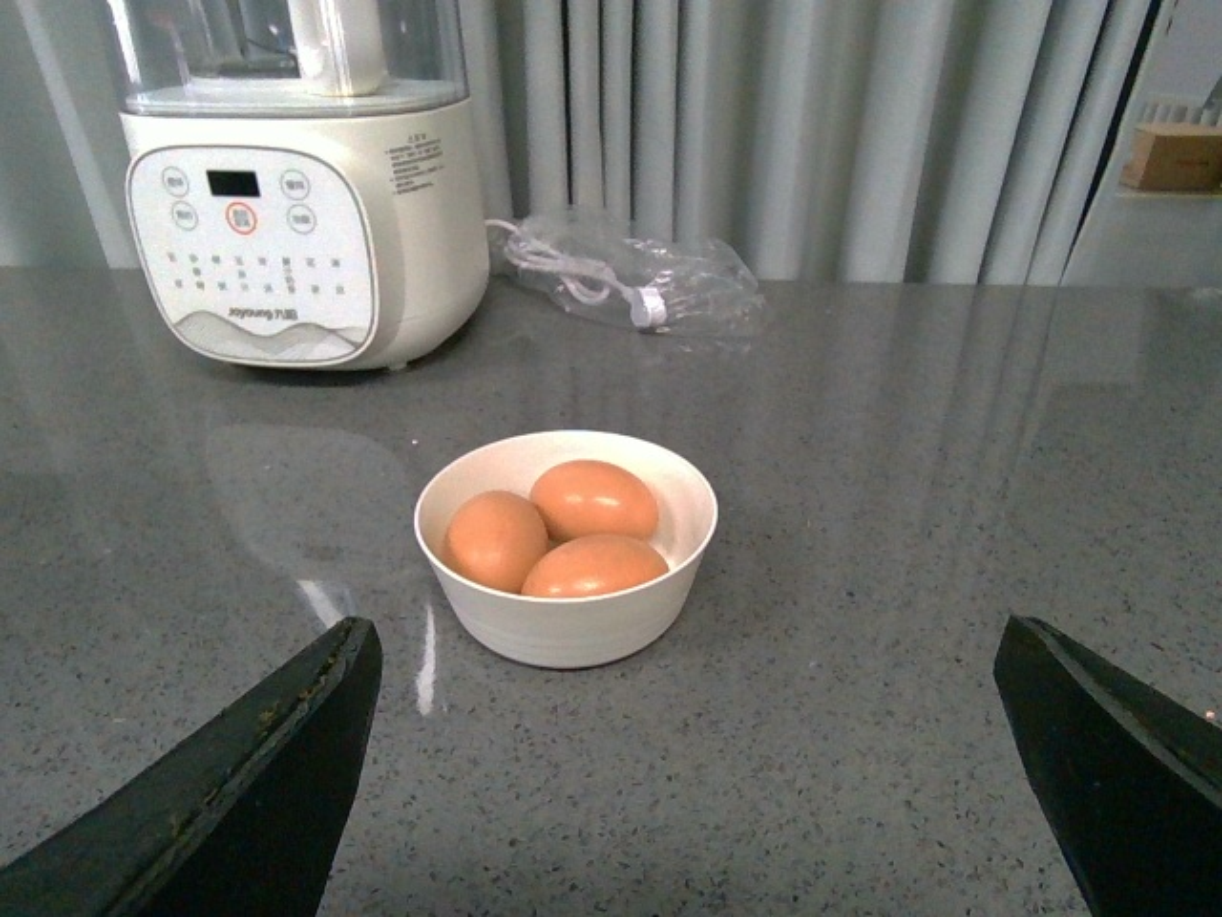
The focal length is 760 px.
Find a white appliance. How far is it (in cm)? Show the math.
Pixel: (308, 209)
Edge pixels: (126, 195), (474, 161)
Apparent size = √((474 − 126)² + (195 − 161)²) = 350 px
Actual size ≈ 21.2 cm
Depth = focal length × actual size / apparent size = 760 × 21.2 / 350 = 46.0 cm
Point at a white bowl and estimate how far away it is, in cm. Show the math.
Pixel: (600, 629)
Edge pixels: (422, 549), (703, 549)
Apparent size = 703 − 422 = 281 px
Actual size ≈ 10.9 cm
Depth = focal length × actual size / apparent size = 760 × 10.9 / 281 = 29.5 cm
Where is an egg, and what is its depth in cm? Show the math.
Pixel: (592, 564)
Edge pixels: (535, 566), (667, 566)
Apparent size = 667 − 535 = 132 px
Actual size ≈ 4.9 cm
Depth = focal length × actual size / apparent size = 760 × 4.9 / 132 = 28.2 cm
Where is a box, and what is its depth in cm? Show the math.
Pixel: (1177, 157)
Edge pixels: (1171, 123), (1171, 190)
Apparent size = 190 − 123 = 67 px
Actual size ≈ 6.0 cm
Depth = focal length × actual size / apparent size = 760 × 6.0 / 67 = 68.1 cm
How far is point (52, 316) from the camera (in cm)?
63.3
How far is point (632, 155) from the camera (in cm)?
67.6
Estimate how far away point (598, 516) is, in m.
0.32
